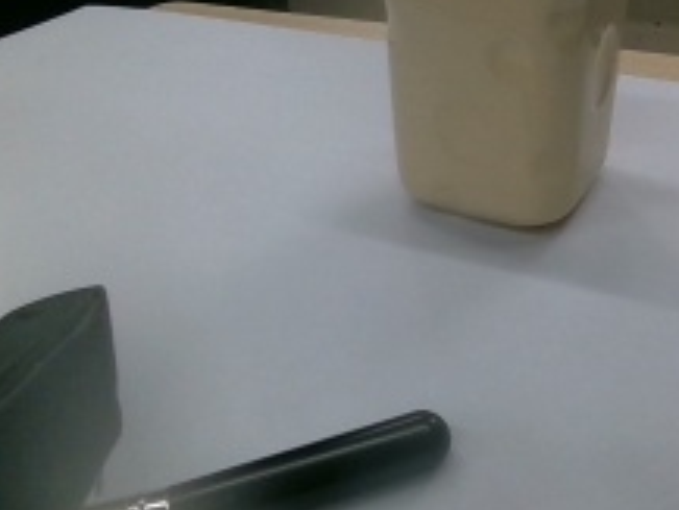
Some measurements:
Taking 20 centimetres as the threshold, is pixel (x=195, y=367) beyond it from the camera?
yes
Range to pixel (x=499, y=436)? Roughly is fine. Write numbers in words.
twenty centimetres
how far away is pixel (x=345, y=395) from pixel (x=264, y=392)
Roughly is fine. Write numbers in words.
three centimetres
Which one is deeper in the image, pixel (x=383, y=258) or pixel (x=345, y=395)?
pixel (x=383, y=258)
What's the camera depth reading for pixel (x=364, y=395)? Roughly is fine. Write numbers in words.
twenty-two centimetres
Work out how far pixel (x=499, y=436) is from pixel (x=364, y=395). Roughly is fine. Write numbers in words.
five centimetres
